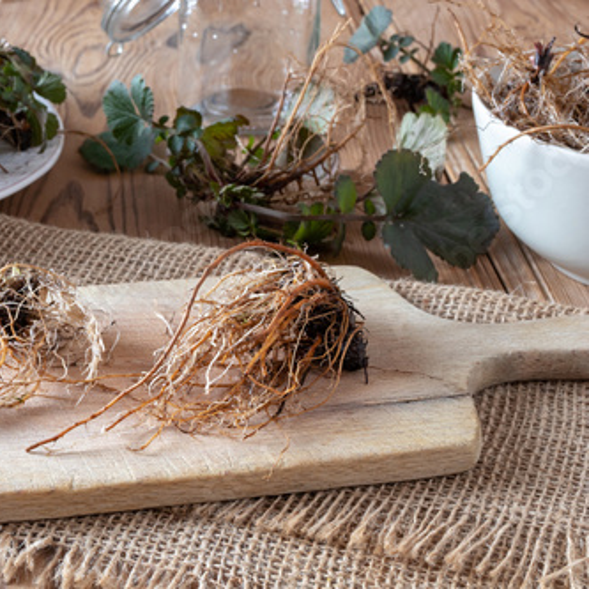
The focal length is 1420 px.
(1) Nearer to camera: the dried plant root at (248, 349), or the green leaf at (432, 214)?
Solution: dried plant root
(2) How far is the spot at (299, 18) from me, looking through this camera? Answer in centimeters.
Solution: 66.7
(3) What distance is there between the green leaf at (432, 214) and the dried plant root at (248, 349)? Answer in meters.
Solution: 0.125
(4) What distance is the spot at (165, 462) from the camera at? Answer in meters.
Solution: 0.451
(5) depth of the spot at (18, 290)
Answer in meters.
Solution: 0.499
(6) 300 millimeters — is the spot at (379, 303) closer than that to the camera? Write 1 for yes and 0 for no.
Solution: 0
